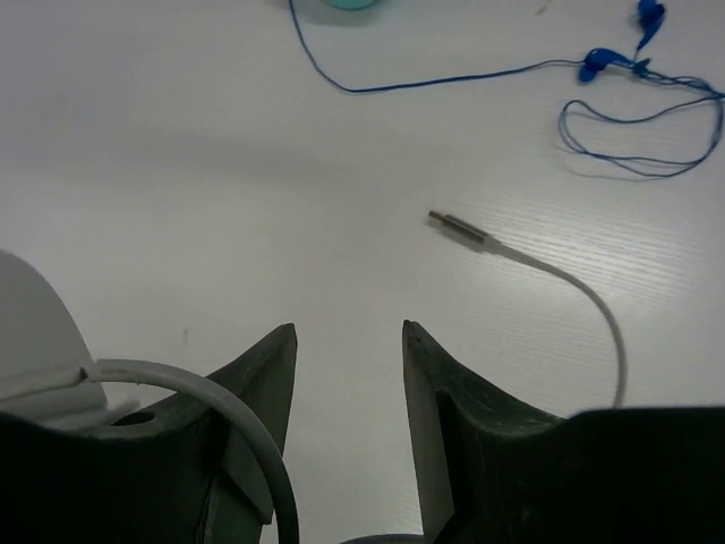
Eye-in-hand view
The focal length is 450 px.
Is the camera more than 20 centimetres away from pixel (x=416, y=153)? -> Yes
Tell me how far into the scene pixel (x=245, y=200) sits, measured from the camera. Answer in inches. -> Roughly 14.7 inches
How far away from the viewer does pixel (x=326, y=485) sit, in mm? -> Roughly 322 millimetres
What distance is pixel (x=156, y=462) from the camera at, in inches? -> Roughly 1.9 inches
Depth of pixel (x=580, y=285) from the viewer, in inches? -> Roughly 12.0 inches
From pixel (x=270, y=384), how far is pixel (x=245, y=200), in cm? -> Roughly 29.6 centimetres
